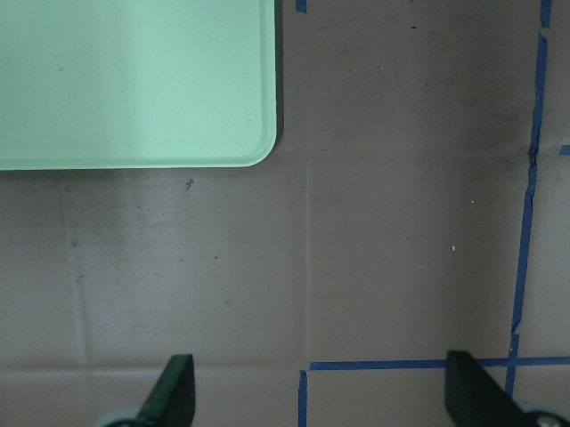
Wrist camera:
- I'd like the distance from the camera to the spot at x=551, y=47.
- 0.402 meters
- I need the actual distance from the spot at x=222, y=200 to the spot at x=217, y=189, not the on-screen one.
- 0.012 meters
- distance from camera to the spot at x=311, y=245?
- 0.438 meters
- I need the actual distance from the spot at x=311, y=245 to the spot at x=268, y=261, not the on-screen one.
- 0.049 meters
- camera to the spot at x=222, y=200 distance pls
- 0.427 meters
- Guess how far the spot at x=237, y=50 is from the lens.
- 0.398 meters
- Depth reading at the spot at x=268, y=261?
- 0.441 meters
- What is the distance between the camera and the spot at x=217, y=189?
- 0.425 meters
